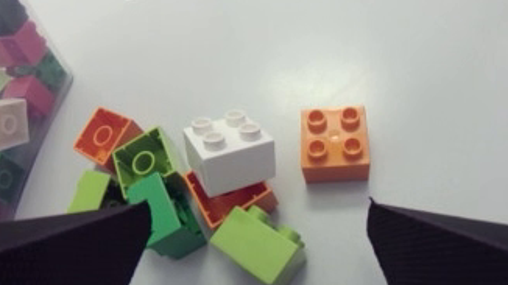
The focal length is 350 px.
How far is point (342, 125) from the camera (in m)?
0.163
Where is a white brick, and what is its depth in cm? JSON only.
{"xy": [229, 145], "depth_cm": 14.3}
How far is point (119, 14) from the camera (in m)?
0.294
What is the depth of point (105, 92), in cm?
24.3
